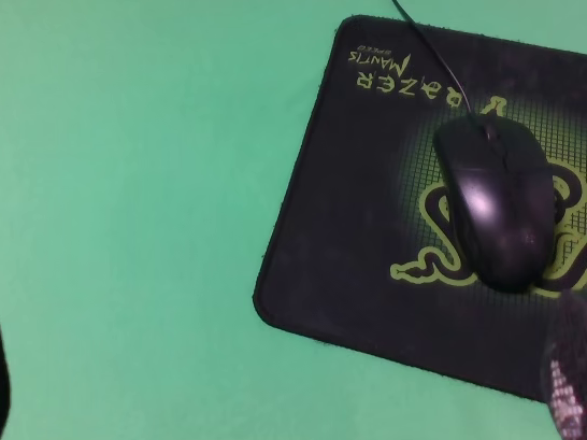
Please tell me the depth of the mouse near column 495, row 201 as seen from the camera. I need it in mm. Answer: 359 millimetres
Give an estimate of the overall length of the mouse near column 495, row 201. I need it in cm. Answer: 11.0 centimetres
